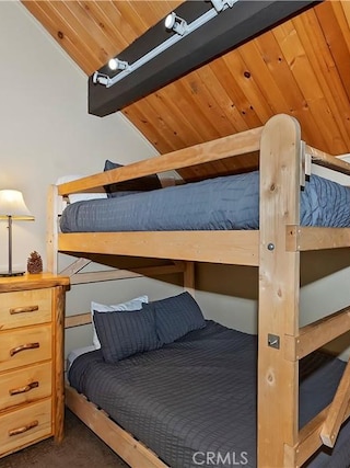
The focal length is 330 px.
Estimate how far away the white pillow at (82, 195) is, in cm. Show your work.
Edge pixels: (55, 182), (107, 196)
True size ≈ 39.0 cm
Apparent size = sqrt((107 - 55)^2 + (196 - 182)^2) = 54 px
Distance from the camera = focal length * true size / apparent size = 330 * 39.0 / 54 = 238.3 cm
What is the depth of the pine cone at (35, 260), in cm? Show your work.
Edge pixels: (34, 250), (34, 274)
True size ≈ 16.4 cm
Apparent size = 274 - 250 = 24 px
Distance from the camera = focal length * true size / apparent size = 330 * 16.4 / 24 = 225.5 cm
